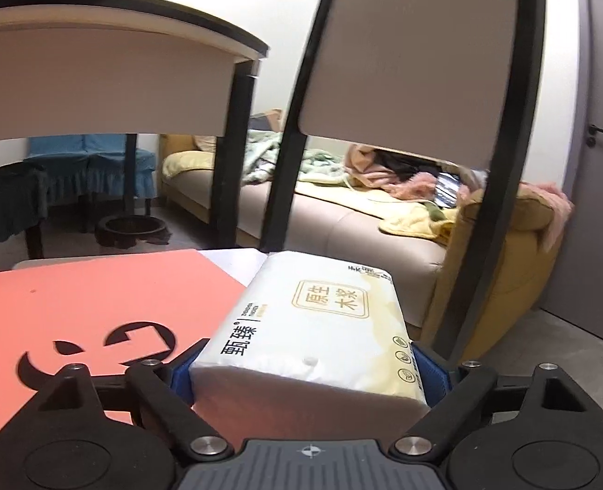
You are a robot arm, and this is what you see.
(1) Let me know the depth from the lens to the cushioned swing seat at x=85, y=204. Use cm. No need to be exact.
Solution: No cushioned swing seat in view
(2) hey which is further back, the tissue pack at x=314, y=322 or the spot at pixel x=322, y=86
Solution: The spot at pixel x=322, y=86
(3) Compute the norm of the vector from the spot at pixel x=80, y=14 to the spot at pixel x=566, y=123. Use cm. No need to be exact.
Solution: 171 centimeters
